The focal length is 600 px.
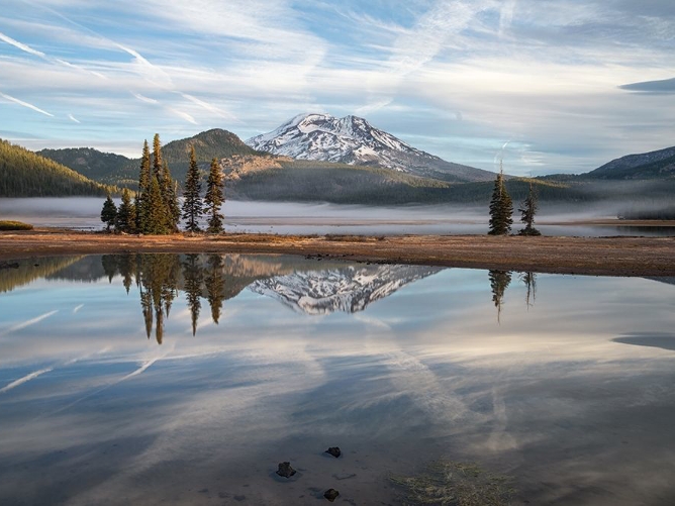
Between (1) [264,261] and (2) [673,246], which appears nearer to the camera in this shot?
(1) [264,261]

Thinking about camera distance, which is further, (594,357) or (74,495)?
(594,357)

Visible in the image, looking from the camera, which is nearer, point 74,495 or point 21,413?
point 74,495

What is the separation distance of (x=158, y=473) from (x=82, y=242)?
238 feet

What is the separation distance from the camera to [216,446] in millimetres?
10669

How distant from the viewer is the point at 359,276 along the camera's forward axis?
42.5m

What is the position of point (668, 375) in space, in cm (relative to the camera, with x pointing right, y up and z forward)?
(856, -317, 1547)

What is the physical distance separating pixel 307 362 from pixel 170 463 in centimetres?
726

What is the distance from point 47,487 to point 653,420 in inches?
442

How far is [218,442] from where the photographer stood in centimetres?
1086

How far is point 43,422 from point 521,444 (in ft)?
30.3

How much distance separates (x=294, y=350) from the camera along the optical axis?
18.4 metres

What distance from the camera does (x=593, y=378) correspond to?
15330mm

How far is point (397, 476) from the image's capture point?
9.48 m

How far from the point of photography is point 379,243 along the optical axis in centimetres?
7767

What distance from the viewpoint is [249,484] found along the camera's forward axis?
917 cm

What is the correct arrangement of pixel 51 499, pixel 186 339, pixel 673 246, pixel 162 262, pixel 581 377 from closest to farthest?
pixel 51 499 < pixel 581 377 < pixel 186 339 < pixel 162 262 < pixel 673 246

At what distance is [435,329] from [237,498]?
14.3 m

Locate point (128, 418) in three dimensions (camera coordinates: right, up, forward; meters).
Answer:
(-4.22, -3.36, 12.01)

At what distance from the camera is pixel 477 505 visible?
8.59 meters

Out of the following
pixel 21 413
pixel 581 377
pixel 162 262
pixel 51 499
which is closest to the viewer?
pixel 51 499

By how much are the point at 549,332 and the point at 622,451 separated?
1118cm

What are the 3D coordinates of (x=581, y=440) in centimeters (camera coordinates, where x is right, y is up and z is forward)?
(454, -350, 1112)
